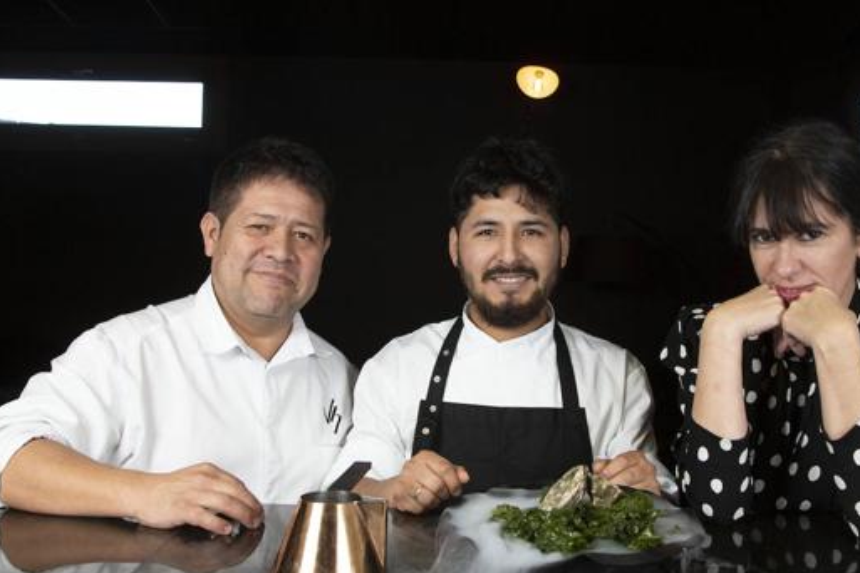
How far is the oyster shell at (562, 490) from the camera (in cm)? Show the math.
Edges: (540, 501), (591, 486)
Actual size ≈ 5.3 cm
Size in pixels = √((591 − 540)² + (501 − 486)²) = 53 px
Focal length ≈ 970 px
Distance from the camera = focal length × actual size / size in pixels = 970 × 5.3 / 53 = 97.0 cm
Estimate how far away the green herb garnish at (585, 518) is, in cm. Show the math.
Edges: (494, 521), (658, 510)
Actual size ≈ 15.5 cm
Size in pixels = √((658 − 494)² + (521 − 510)²) = 164 px
Distance from the camera = focal length × actual size / size in pixels = 970 × 15.5 / 164 = 91.7 cm
